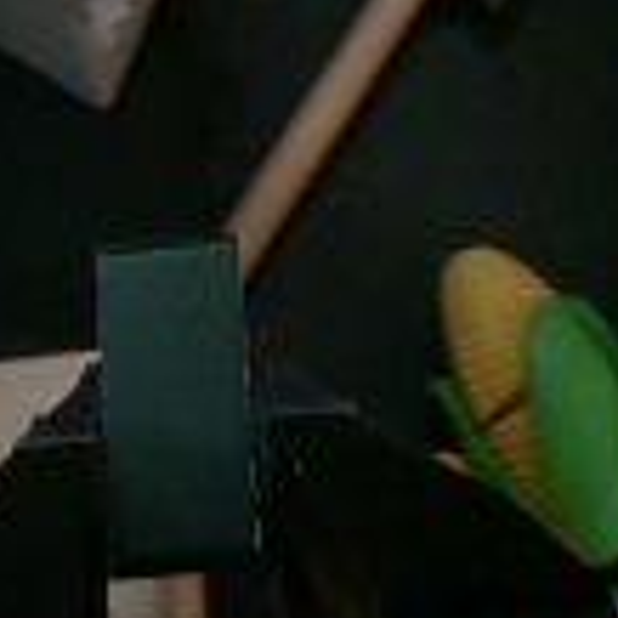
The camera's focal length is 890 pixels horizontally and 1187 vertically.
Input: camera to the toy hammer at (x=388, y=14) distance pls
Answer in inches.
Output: Around 11.3 in.
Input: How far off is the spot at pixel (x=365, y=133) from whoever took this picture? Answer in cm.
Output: Maybe 29.7 cm.
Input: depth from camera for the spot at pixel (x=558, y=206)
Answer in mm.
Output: About 299 mm from the camera.
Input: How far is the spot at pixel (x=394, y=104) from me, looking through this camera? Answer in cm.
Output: Maybe 29.9 cm.
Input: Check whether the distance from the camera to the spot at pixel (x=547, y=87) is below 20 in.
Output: Yes
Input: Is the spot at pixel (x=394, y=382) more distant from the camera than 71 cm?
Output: No
